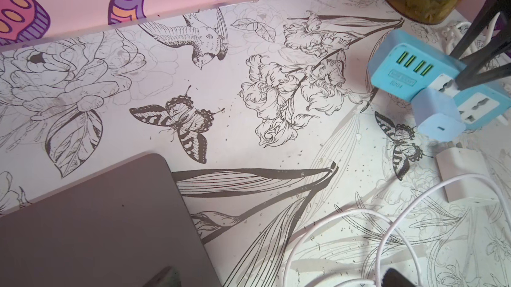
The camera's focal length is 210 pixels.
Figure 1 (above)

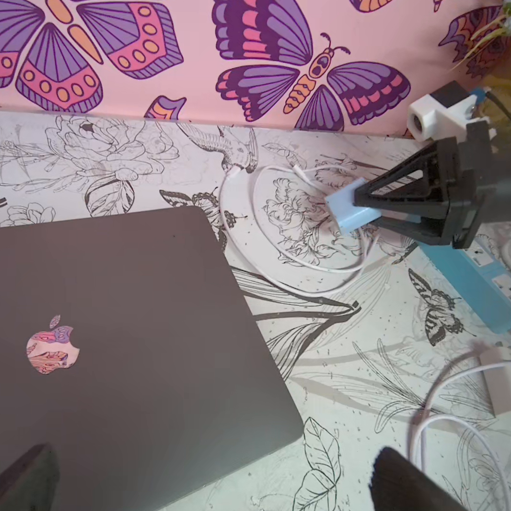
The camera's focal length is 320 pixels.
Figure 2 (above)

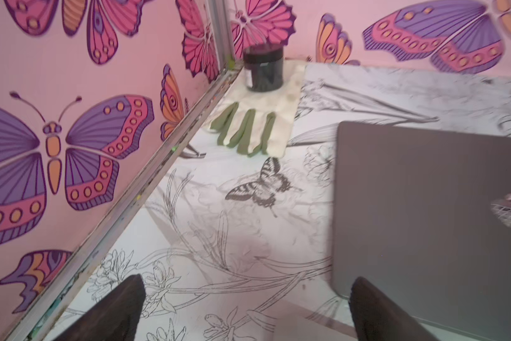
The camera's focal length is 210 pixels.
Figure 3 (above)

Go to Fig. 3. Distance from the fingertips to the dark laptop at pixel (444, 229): 20.4 centimetres.
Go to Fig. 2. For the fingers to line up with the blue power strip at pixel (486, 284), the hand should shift 29.3 centimetres right.
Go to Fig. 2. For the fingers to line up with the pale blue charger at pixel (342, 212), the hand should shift 12.9 centimetres right.
